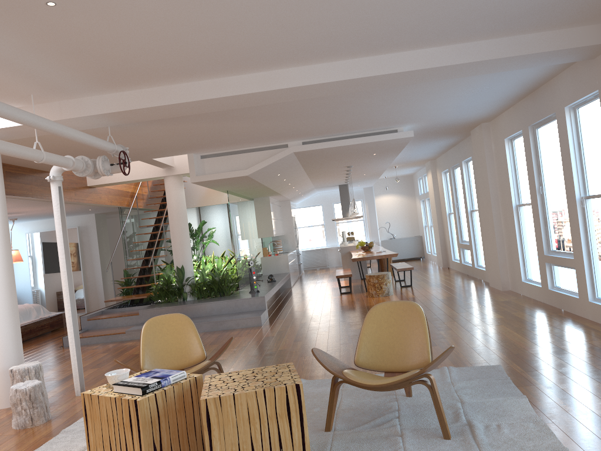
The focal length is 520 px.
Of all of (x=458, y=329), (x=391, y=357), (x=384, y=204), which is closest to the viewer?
(x=391, y=357)

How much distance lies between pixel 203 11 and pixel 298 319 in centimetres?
548

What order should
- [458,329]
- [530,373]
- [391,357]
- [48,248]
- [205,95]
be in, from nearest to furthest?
1. [391,357]
2. [530,373]
3. [205,95]
4. [458,329]
5. [48,248]

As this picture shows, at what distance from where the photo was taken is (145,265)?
10381 mm

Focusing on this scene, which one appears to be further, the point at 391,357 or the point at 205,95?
the point at 205,95

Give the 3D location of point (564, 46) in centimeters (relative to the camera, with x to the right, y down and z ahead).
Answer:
(228, -154, 450)

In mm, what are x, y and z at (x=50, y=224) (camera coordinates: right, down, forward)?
(-6056, -36, 12622)

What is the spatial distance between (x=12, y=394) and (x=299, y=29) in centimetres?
371

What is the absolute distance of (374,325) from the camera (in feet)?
12.5

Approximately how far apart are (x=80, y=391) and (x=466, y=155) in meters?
7.79

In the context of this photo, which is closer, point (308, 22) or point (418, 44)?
point (308, 22)

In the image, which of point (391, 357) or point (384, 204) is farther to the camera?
point (384, 204)

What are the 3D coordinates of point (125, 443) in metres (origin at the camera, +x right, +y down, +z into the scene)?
(-0.99, 1.23, 2.95)

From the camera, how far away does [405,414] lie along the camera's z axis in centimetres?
355

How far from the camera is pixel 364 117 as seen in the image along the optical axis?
6.76 metres

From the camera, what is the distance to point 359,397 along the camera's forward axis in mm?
4035

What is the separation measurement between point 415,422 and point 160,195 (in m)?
10.7

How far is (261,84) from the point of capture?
4690 mm

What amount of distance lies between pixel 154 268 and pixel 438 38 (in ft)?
25.0

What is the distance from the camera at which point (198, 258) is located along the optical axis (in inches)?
488

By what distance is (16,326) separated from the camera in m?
5.08

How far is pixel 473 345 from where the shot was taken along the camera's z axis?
5.20 metres

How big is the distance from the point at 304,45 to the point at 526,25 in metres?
1.86
